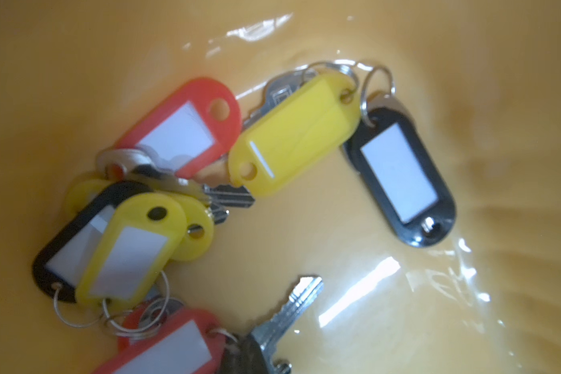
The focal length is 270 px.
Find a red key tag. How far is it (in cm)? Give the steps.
Location: (189, 132)
Endpoints: (153, 162), (233, 94)
Size in the image = sqrt((233 - 153)^2 + (162 - 94)^2) = 105 px
Actual size: about 3.2 cm
Depth = focal length * actual size / size in the image = 270 * 3.2 / 105 = 8.2 cm
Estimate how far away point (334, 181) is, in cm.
9.4
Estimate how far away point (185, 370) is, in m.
0.089
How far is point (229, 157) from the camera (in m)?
0.090
